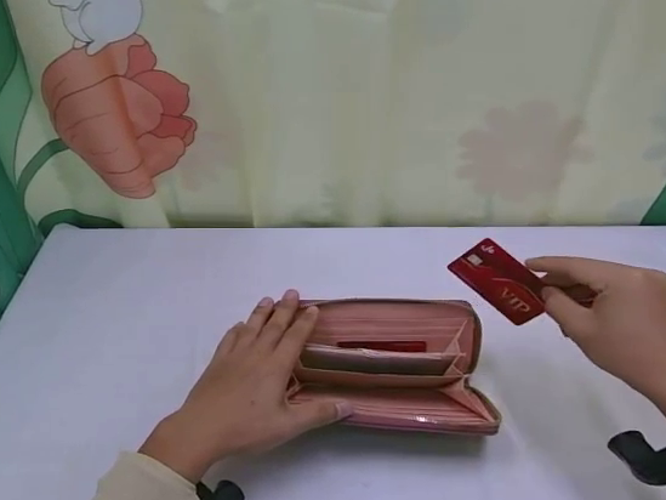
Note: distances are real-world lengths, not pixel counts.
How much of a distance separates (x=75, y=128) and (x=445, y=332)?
499 millimetres

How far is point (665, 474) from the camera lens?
0.451m

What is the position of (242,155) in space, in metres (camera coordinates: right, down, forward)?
(-0.117, -0.136, 0.722)

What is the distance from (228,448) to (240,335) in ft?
0.415

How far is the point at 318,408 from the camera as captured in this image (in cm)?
48.2

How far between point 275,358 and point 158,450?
124 millimetres

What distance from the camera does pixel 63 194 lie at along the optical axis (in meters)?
0.771

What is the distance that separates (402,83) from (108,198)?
1.405ft

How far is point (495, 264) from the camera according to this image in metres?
0.527

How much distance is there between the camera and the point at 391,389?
57.1 cm

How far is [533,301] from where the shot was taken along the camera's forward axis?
1.739ft

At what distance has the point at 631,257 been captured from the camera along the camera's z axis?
2.520 ft

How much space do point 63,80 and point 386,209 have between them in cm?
45.1

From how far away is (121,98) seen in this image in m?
0.647

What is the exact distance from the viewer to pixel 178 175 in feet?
2.508

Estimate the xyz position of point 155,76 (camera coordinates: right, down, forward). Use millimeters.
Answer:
(-214, -232, 652)

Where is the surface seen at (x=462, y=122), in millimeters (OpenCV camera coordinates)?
(152, -168, 697)
